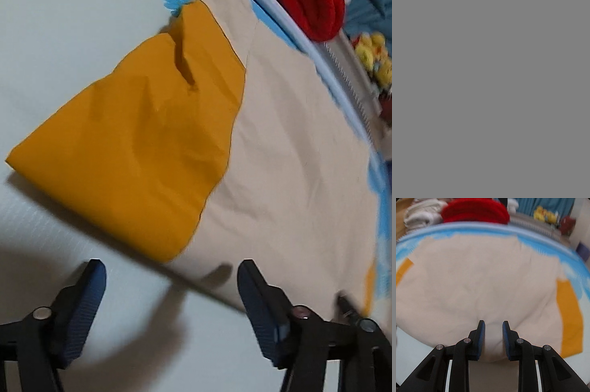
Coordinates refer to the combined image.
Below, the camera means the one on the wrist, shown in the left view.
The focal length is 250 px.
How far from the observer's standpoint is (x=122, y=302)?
0.133 meters

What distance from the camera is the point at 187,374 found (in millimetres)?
150

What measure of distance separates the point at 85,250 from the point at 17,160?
6.4 cm

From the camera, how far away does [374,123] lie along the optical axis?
1.263 meters

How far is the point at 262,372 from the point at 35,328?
0.763 feet

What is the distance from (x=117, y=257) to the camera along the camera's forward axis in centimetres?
13.8

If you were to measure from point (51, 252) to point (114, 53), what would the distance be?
15.7 cm

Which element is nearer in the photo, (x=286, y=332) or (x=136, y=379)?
(x=286, y=332)

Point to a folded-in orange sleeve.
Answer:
(141, 143)

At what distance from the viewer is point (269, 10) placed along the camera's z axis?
0.472 m

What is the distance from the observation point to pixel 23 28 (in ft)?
0.396

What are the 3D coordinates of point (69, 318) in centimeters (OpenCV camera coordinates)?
(-4.1, 4.0, 6.6)

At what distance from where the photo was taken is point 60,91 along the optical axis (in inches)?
5.36

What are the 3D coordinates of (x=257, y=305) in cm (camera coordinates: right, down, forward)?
(2.6, 4.4, 9.1)

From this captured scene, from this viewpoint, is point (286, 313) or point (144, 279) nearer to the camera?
point (286, 313)

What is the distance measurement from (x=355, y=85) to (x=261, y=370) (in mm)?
1512

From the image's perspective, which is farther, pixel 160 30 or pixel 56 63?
pixel 160 30

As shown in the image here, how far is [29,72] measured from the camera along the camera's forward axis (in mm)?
124
